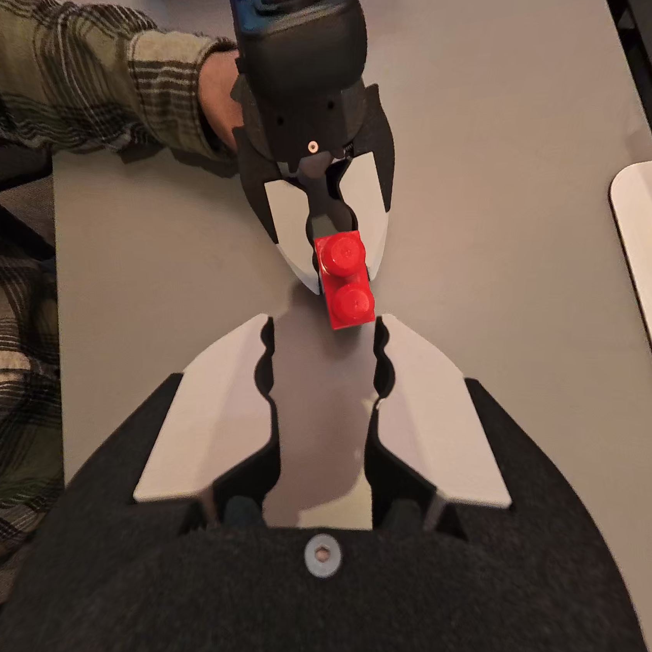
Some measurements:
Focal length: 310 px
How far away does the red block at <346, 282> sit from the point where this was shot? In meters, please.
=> Roughly 0.212 m.
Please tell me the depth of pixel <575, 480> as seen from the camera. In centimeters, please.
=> I'd estimate 24.6 cm.
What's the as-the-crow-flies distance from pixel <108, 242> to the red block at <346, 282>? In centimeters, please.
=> Roughly 25.9 cm in a straight line.
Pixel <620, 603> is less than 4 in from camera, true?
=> yes
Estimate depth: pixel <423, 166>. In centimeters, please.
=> Estimated at 30.6 cm.
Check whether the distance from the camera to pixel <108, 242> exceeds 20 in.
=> no
